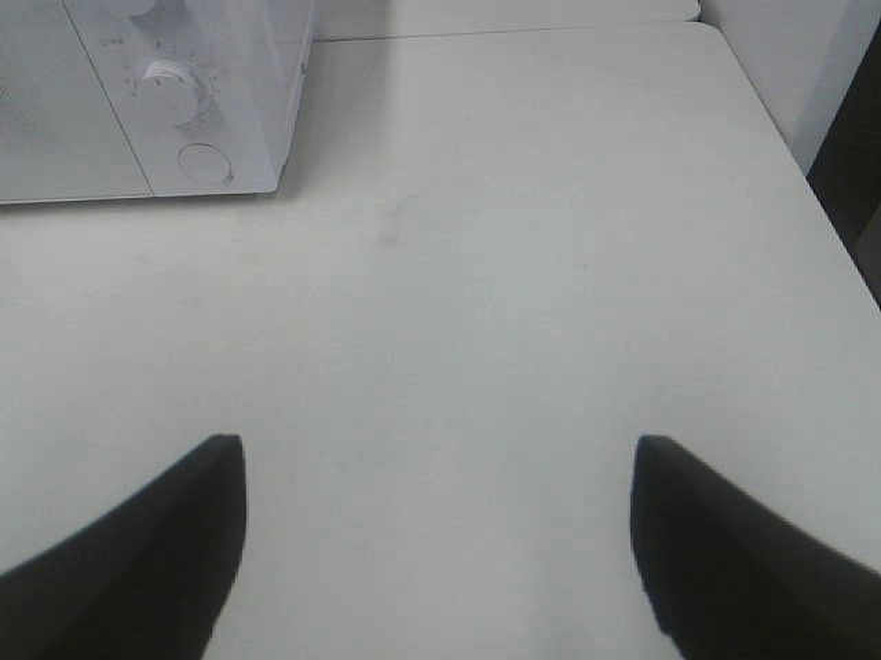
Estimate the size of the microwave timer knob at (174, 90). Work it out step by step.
Physical span ≈ 4.0 cm
Edges: (142, 103), (203, 80)
Apparent span = sqrt((203 - 142)^2 + (103 - 80)^2) = 65 px
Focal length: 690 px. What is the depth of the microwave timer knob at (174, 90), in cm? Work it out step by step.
Depth = focal length * physical span / apparent span = 690 * 4.0 / 65 = 42.5 cm
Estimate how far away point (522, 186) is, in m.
0.529
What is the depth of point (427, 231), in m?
0.498
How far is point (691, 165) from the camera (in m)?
0.541
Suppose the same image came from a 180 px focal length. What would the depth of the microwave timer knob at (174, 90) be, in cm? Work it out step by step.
Depth = focal length * physical span / apparent span = 180 * 4.0 / 65 = 11.1 cm
